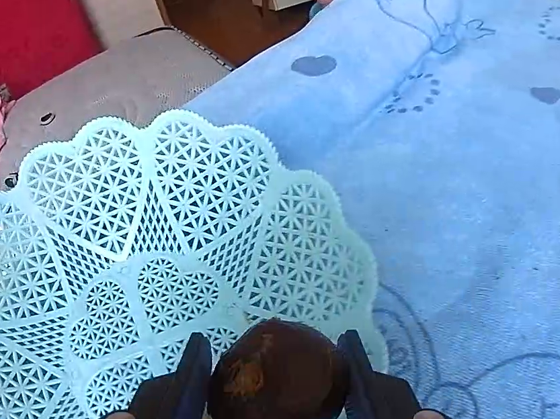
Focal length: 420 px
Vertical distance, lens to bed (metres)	0.192
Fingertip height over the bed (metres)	0.073
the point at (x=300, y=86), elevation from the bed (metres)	0.045
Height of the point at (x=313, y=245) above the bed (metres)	0.045
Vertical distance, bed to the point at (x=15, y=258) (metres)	0.073
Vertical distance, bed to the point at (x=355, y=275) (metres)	0.050
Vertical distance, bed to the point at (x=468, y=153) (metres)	0.000
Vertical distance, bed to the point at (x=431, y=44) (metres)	0.020
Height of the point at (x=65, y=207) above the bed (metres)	0.074
